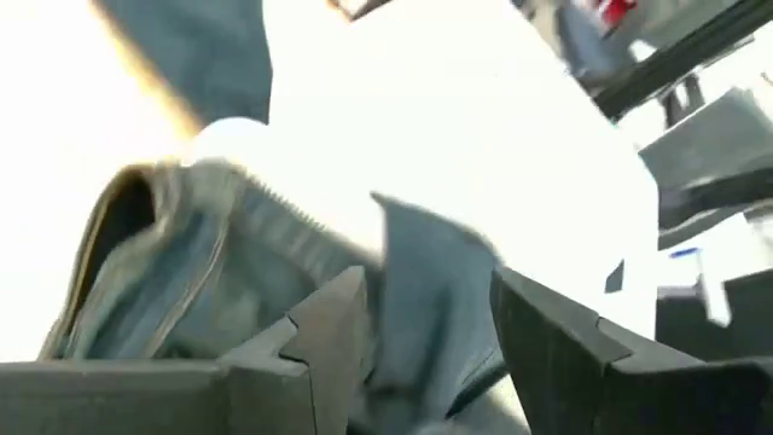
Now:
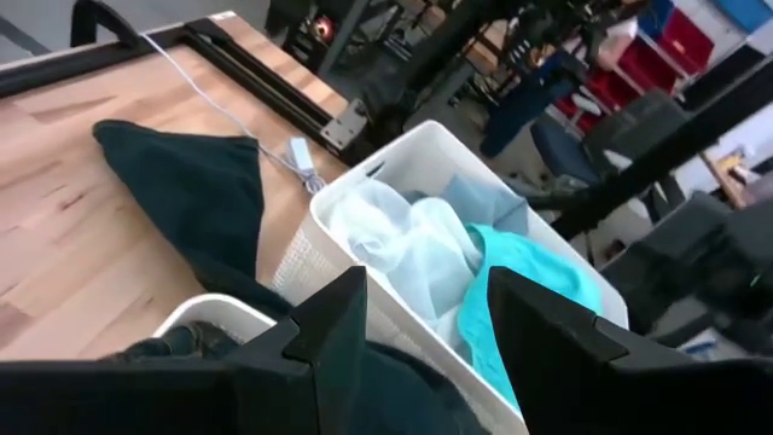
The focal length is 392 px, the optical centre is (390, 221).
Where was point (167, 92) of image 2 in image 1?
out of view
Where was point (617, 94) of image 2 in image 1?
out of view
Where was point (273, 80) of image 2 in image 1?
out of view
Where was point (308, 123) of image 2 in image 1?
out of view
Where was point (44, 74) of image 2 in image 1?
out of view
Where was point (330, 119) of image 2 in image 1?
out of view
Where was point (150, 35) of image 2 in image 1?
out of view
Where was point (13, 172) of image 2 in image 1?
out of view
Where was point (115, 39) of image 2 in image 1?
out of view
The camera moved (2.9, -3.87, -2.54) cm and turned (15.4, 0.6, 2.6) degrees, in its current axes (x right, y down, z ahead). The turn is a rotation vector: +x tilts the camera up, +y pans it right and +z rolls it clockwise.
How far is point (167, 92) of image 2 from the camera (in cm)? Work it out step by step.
Match in image 1: out of view, so can't triangulate
Depth by eye ≈ 61.6 cm
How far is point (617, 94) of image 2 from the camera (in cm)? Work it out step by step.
Match in image 1: out of view, so can't triangulate
Depth by eye ≈ 336.5 cm
